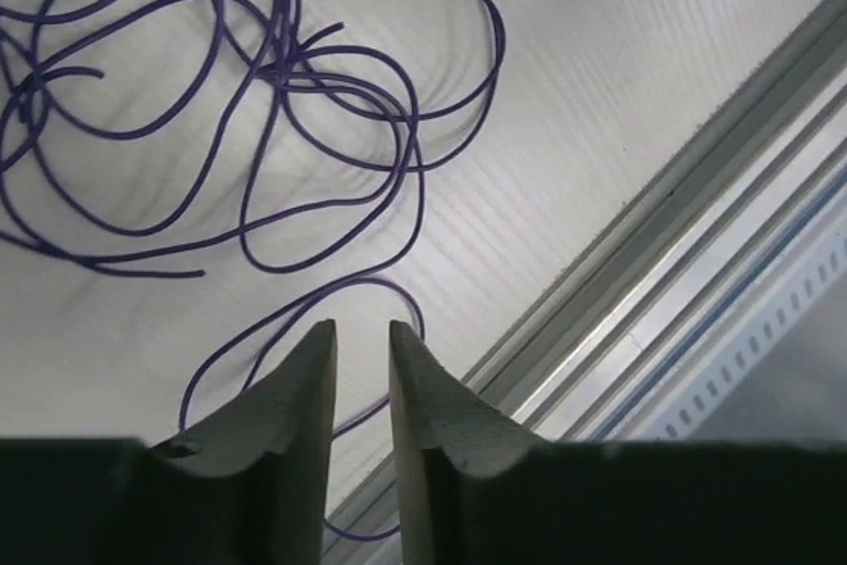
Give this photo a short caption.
Gripper above tangled purple cord
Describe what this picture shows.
A dark gripper with two fingers is above a pale surface with loose loops of purple cord, next to metal rails running diagonally along the edge.
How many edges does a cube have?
Twelve edges
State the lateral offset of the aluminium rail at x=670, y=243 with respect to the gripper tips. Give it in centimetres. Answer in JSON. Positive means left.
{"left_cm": -15}
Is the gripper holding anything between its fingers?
No, there is an open gap between the fingertips and nothing is gripped there.
